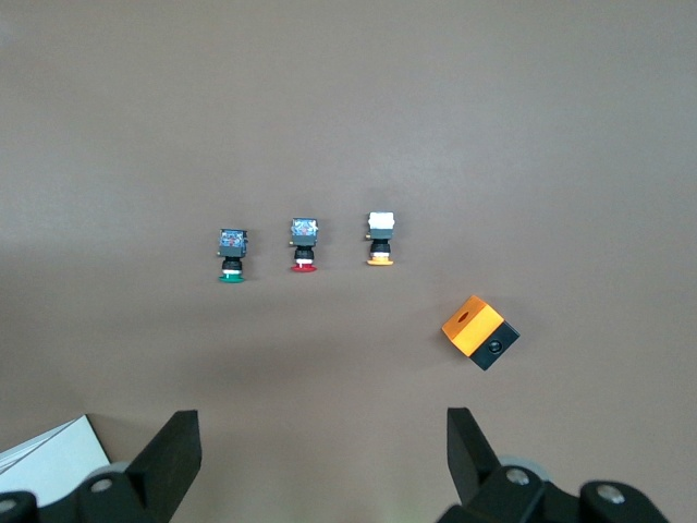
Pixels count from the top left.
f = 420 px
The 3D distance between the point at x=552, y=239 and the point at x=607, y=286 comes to 114mm.
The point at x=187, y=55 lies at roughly 619mm from the camera.
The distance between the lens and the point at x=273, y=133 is 630mm.
